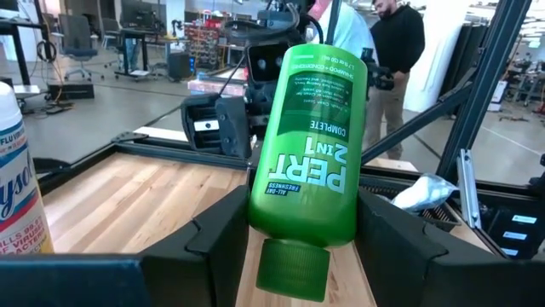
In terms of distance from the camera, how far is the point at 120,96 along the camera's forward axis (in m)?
4.112

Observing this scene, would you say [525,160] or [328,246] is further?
[525,160]

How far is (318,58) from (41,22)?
5.238 metres

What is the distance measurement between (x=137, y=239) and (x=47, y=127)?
3.202 metres

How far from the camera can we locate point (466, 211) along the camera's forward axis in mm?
514

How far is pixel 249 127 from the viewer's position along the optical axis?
11.32 inches

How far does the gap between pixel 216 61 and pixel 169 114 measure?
1573 millimetres

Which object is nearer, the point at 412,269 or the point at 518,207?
the point at 412,269

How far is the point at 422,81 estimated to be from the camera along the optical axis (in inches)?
149.51

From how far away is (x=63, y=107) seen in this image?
3379 mm

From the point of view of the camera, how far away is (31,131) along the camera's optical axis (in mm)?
2629

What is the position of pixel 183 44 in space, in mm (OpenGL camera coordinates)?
(-1499, 1829, -4535)

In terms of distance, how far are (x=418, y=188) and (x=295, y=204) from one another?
411mm

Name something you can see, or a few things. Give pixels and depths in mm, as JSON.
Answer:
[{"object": "bottle", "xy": [310, 149], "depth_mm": 98}]

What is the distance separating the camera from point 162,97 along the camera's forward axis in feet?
14.147

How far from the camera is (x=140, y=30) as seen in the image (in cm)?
443.5

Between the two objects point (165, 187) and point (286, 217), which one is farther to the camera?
point (165, 187)

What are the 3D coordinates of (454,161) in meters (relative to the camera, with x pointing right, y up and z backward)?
(0.368, -0.012, -0.559)
